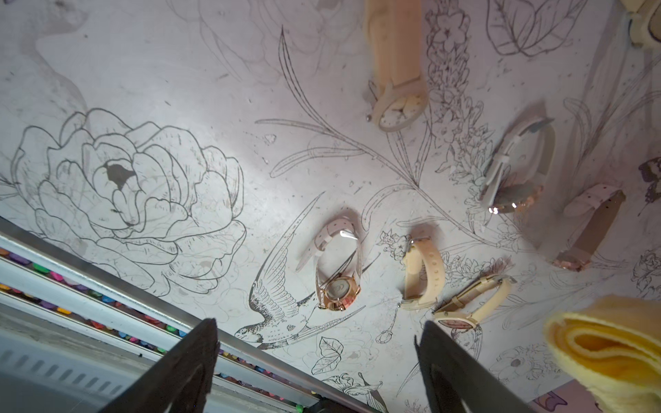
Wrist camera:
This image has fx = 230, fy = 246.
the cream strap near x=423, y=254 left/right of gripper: Right
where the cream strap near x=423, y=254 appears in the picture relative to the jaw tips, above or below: Above
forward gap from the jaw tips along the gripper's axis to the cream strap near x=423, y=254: 79 mm
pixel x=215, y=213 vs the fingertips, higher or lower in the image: Higher
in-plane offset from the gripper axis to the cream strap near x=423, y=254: 80 mm right, 26 mm down
